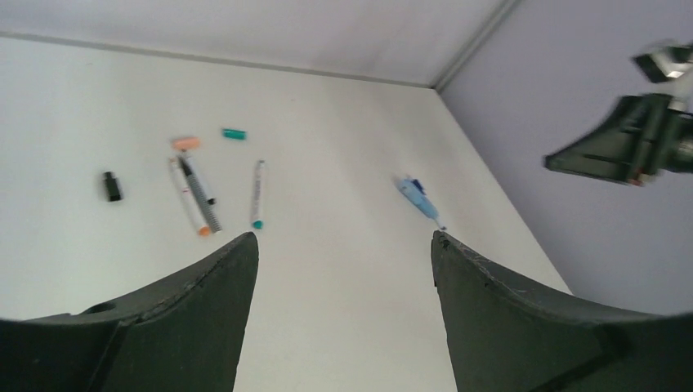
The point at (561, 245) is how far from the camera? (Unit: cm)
76.4 centimeters
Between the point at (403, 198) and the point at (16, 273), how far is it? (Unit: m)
0.501 meters
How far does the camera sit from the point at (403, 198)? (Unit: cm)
61.6 centimeters
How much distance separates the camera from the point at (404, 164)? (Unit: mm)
672 millimeters
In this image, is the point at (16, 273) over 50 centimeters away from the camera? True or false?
False
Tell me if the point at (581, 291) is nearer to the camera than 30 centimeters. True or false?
False
